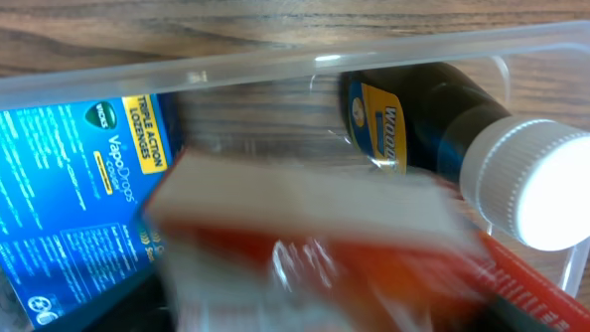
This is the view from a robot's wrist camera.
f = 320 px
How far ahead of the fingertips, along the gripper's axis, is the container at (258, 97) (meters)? 0.091
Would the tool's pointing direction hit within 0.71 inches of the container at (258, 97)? no
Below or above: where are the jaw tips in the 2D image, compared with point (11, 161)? below
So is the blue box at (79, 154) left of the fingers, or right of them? left
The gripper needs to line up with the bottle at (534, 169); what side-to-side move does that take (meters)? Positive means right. +0.051
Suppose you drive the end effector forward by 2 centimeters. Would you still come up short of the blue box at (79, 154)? yes
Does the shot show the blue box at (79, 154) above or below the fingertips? above
